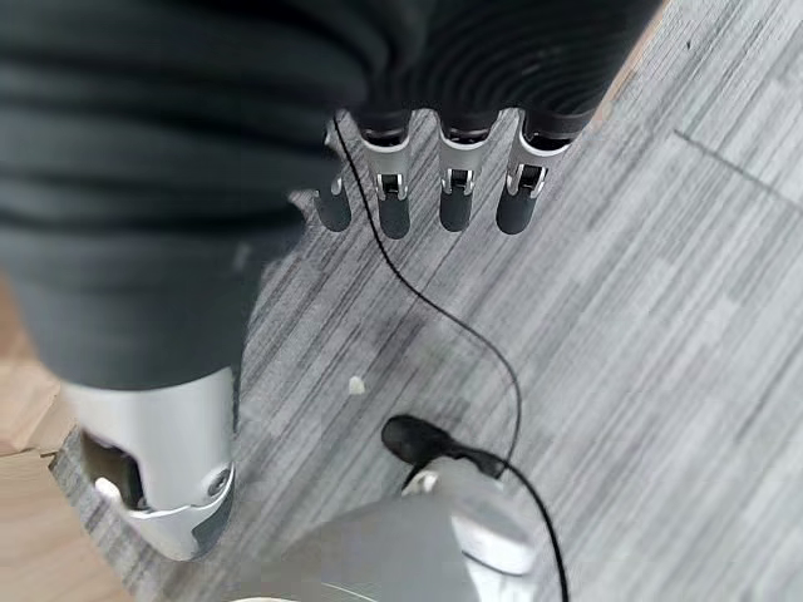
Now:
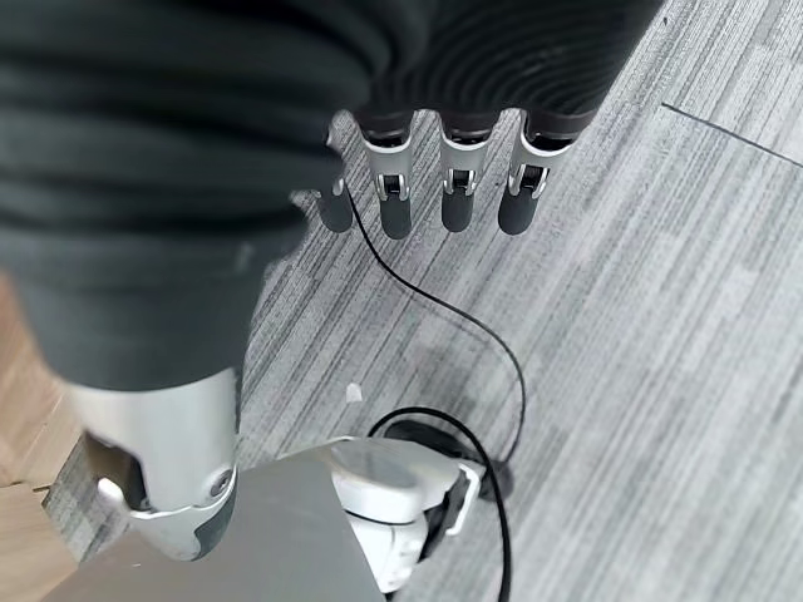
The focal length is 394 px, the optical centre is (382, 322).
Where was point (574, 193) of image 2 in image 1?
[579, 213]
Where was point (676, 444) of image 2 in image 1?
[647, 455]
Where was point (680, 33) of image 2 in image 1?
[701, 59]
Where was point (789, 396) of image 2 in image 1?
[753, 421]
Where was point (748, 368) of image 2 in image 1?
[719, 391]
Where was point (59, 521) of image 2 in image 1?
[65, 485]
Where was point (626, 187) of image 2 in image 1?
[631, 211]
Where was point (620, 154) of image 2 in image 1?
[628, 178]
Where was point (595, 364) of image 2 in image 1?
[582, 377]
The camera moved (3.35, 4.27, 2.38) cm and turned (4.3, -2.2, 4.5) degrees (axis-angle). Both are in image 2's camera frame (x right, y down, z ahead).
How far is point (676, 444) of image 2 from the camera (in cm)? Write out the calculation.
Match in image 1: (647, 455)
Lens distortion: small
Corrected for the turn = (647, 455) rotated by (-4.3, 2.2, -4.5) degrees = (689, 470)
Shift in y = 470 - 444 = 26 px
Pixels from centre = 470 - 322 = 148 px
Depth = (focal length * move down - pixels from centre * move ahead) / shift = (394 * 4.27 - 148 * 2.38) / 26 = (1682.38 - 352.24) / 26 = 1330.14 / 26 = 51.2 cm
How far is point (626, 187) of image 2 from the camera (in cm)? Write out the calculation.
Match in image 1: (631, 211)
Lens distortion: small
Corrected for the turn = (631, 211) rotated by (-4.3, 2.2, -4.5) degrees = (639, 220)
Shift in y = 220 - 187 = 33 px
Pixels from centre = 220 - 322 = -102 px
Depth = (focal length * move down - pixels from centre * move ahead) / shift = (394 * 4.27 - (-102) * 2.38) / 33 = (1682.38 - (-242.76)) / 33 = 1925.14 / 33 = 58.3 cm
